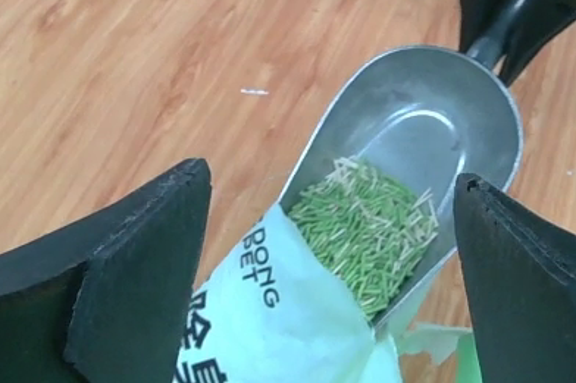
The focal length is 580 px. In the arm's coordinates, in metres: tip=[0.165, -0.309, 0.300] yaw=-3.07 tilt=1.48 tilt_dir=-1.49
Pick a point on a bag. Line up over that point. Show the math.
Bag: at (285, 371)
Spot straight below the gripper: (366, 297)
Offset right in the image ≈ -0.035 m
Offset up in the image ≈ -0.026 m
Image right, in the arm's axes = (cos(yaw), sin(yaw)) = (cos(-3.07), sin(-3.07)) = (-0.997, -0.072)
Image up, in the arm's axes = (-sin(yaw), cos(yaw)) = (0.072, -0.997)
Move = offset right · image right + offset up · image up = -0.035 · (-0.997, -0.072) + (-0.026) · (0.072, -0.997) = (0.033, 0.028) m
Goal = tip + move = (0.165, -0.309) + (0.033, 0.028) = (0.198, -0.281) m
Distance to move = √(0.033² + 0.028²) = 0.043 m
Lined up before moving (within 0.02 m)? 0.043 ≥ 0.02, so no
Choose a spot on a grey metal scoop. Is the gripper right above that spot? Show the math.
Grey metal scoop: at (422, 112)
Spot straight below the gripper: (366, 297)
Offset right in the image ≈ 0.028 m
Offset up in the image ≈ 0.088 m
Image right, in the arm's axes = (cos(yaw), sin(yaw)) = (cos(-3.07), sin(-3.07)) = (-0.997, -0.072)
Image up, in the arm's axes = (-sin(yaw), cos(yaw)) = (0.072, -0.997)
Move = offset right · image right + offset up · image up = 0.028 · (-0.997, -0.072) + 0.088 · (0.072, -0.997) = (-0.022, -0.090) m
Goal = tip + move = (0.165, -0.309) + (-0.022, -0.090) = (0.143, -0.399) m
Distance to move = √((-0.022)² + (-0.090)²) = 0.093 m
Lined up (within 0.02 m)? 0.093 ≥ 0.02, so no
